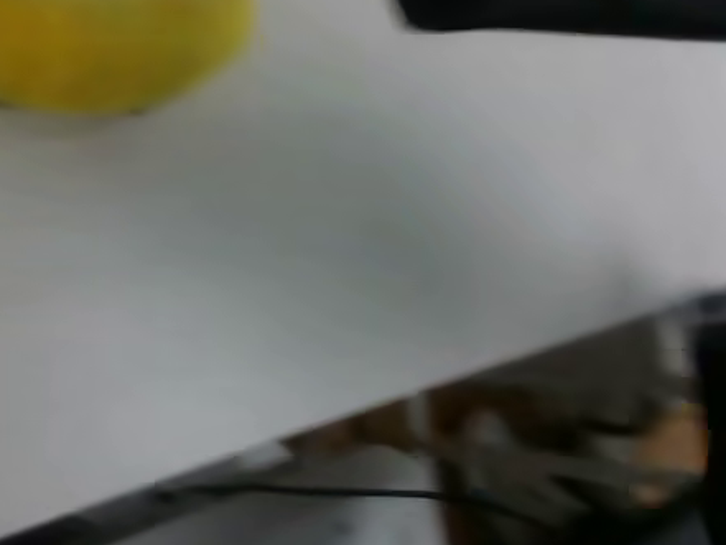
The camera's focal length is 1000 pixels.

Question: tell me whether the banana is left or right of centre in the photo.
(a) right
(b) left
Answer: b

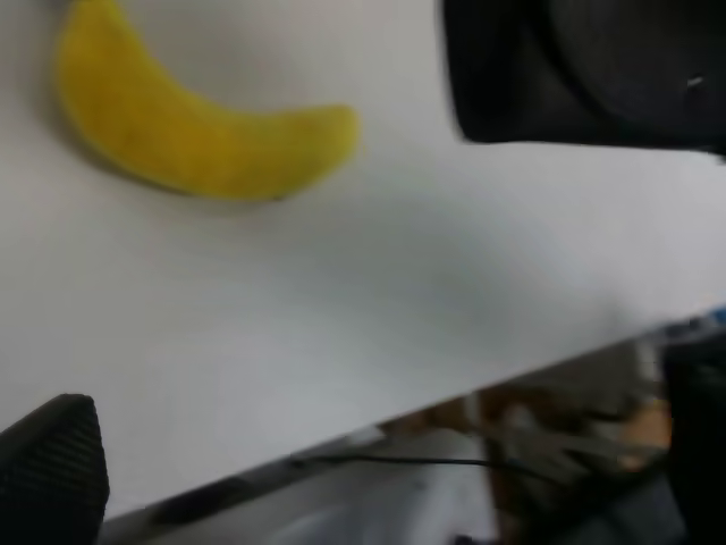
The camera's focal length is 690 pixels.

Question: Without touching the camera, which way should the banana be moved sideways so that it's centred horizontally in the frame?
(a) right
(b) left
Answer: a

